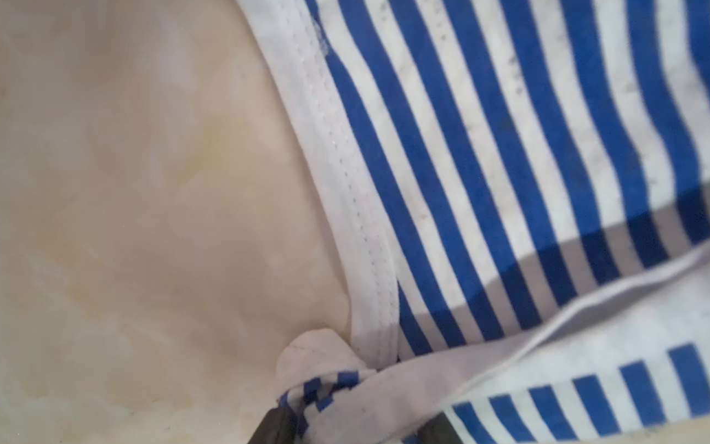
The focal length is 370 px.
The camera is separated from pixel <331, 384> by 9.7 cm.
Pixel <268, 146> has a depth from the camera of 9.2 cm.
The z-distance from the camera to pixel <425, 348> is 9.7 cm.
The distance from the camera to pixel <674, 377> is 8.5 cm.
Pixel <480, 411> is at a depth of 9.5 cm.
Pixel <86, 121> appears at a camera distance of 9.8 cm.
